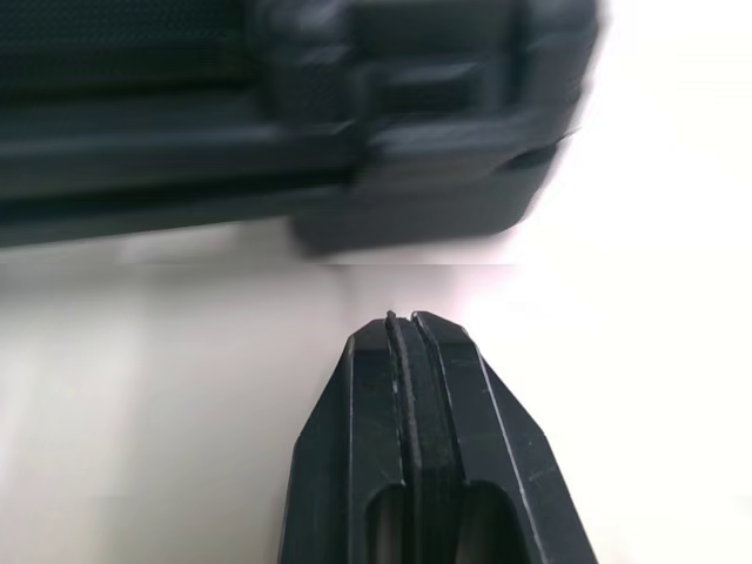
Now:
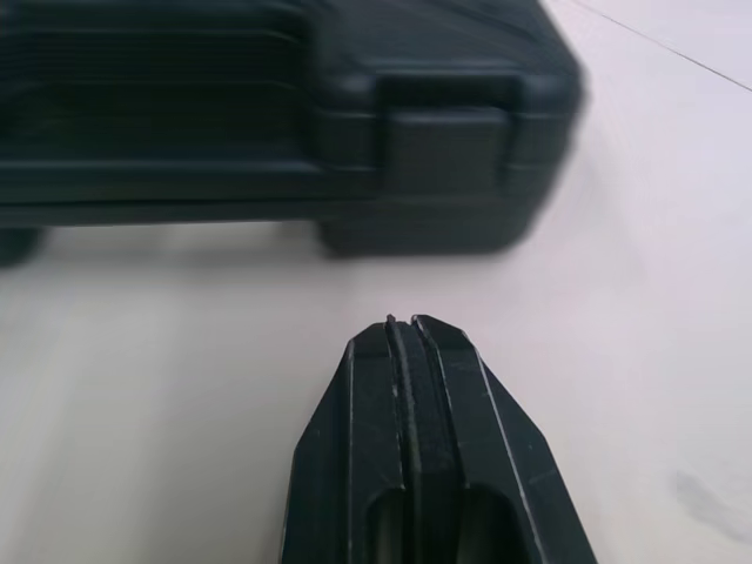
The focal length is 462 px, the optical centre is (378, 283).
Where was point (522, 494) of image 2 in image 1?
on the gripper
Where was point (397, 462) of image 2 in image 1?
on the gripper
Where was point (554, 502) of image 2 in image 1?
on the gripper
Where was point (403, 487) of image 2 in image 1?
on the gripper
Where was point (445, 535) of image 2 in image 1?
on the gripper
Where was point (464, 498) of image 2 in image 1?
on the gripper
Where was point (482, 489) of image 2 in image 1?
on the gripper
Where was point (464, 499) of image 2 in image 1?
on the gripper
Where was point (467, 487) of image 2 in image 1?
on the gripper
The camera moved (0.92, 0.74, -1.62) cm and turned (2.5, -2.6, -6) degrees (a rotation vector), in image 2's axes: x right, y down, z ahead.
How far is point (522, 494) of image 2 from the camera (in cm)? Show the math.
In image 1: it moves with the camera, so can't triangulate
Depth ≈ 5.5 cm
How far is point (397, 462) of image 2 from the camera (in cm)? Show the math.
In image 1: it moves with the camera, so can't triangulate
Depth ≈ 5.6 cm
